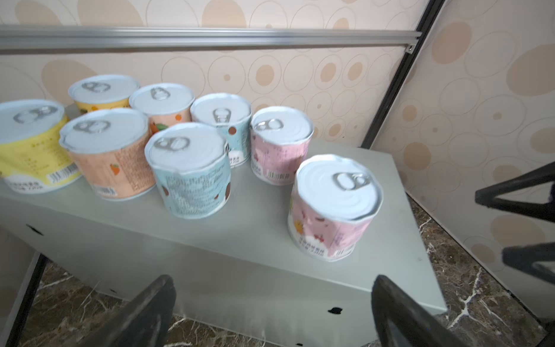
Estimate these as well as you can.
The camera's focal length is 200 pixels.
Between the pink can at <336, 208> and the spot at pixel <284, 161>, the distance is 8.7 cm.
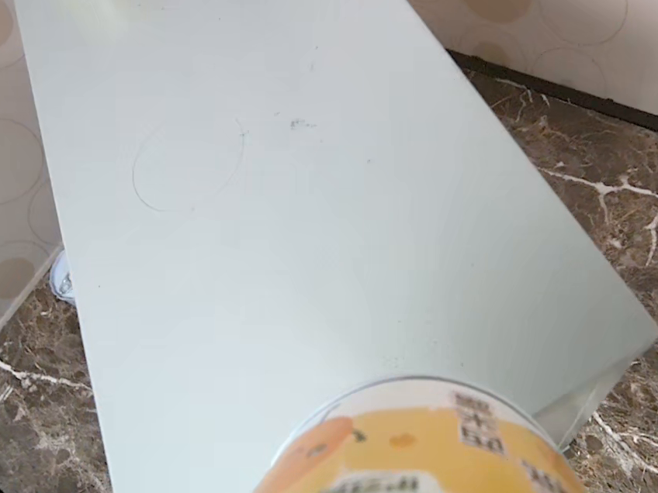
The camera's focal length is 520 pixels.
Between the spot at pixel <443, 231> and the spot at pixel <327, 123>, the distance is 8.3 cm.
